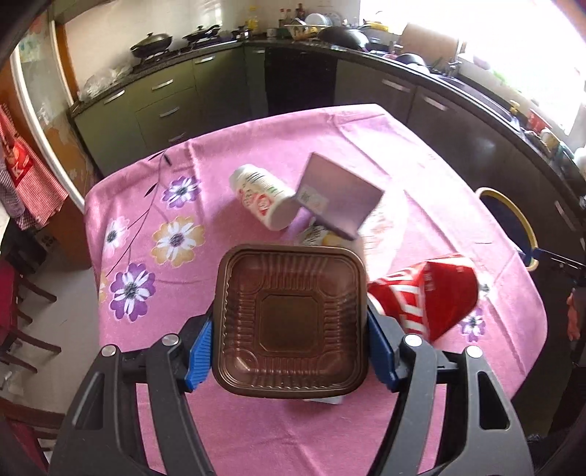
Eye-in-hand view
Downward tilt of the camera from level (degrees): 56
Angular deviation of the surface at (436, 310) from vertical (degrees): 68
